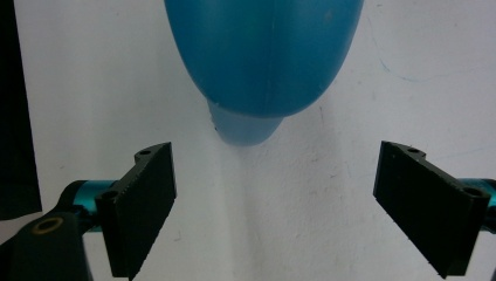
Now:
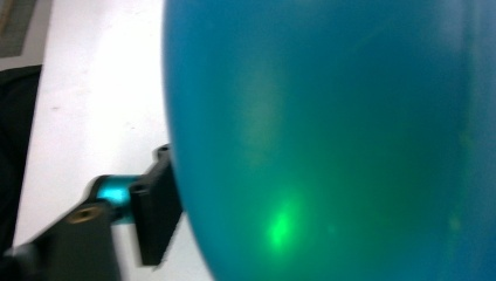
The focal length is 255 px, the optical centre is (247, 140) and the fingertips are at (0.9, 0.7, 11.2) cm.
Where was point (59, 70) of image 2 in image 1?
out of view
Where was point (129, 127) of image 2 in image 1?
[113, 13]
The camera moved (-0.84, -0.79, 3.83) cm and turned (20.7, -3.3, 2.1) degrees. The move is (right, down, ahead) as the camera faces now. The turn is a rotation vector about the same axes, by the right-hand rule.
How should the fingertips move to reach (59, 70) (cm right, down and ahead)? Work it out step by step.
Match in image 1: out of view, so can't triangulate
Estimated depth ≈ 23.4 cm
Right of the camera ≈ -17.5 cm
Down from the camera ≈ -6.4 cm
Offset = (right, down, depth) - fingertips = (-17.5, -6.4, 23.4) - (0.9, 0.7, 11.2) = (-18.4, -7.1, 12.2) cm
Between the fingers? no
